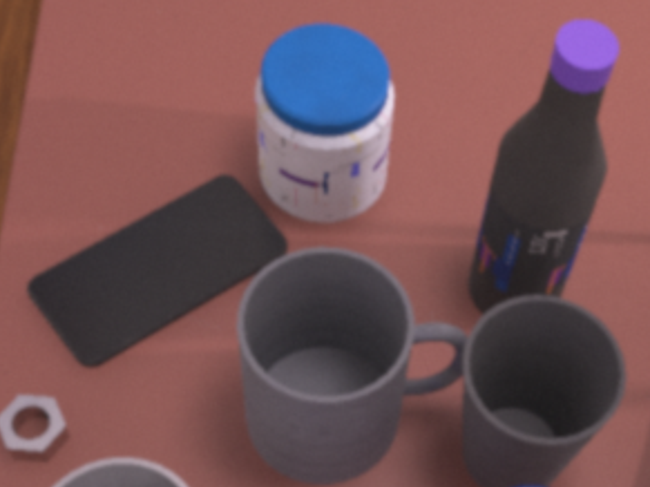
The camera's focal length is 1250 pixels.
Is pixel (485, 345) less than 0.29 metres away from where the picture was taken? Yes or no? no
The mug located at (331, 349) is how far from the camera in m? 0.757 metres
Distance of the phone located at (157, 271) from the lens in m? 0.778 metres
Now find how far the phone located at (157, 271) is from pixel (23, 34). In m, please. 1.120 metres
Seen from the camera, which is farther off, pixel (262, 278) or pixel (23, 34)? pixel (23, 34)
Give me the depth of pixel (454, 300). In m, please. 0.780 metres
